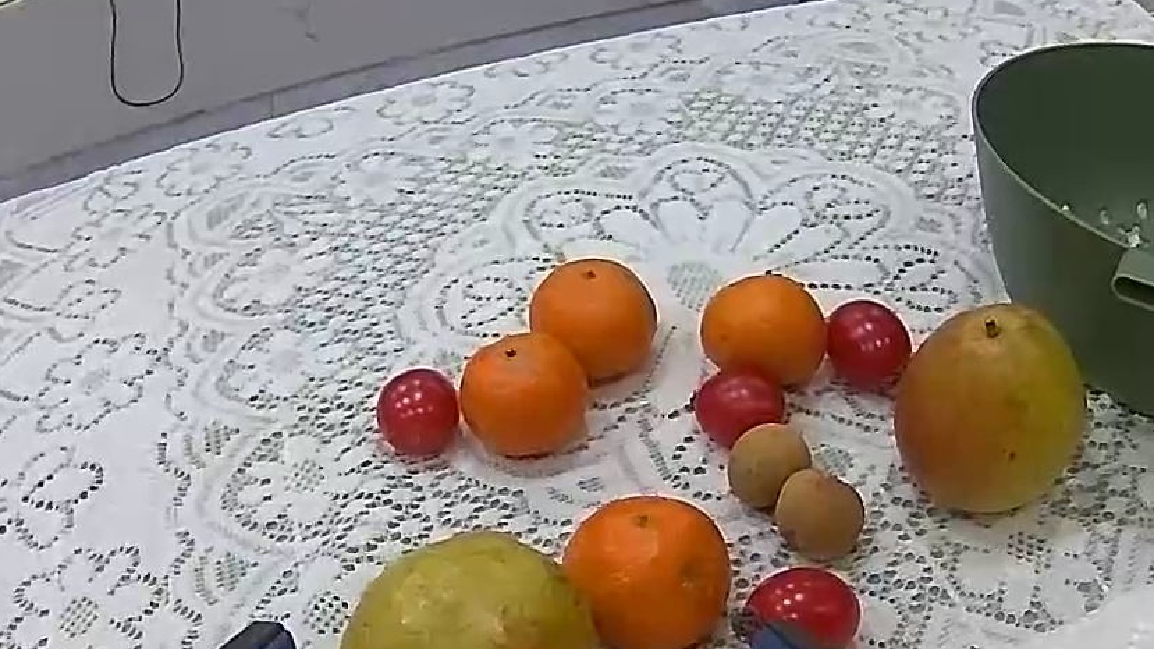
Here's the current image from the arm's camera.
Input: For grasp planning: is the width of the orange-yellow fruit seen at x=762, y=321 less than 100mm?
A: Yes B: No
Output: A
Input: To place the orange-yellow fruit seen at x=762, y=321 at the horizontal centre of the image, should we move it left or right?
A: right B: left
Output: B
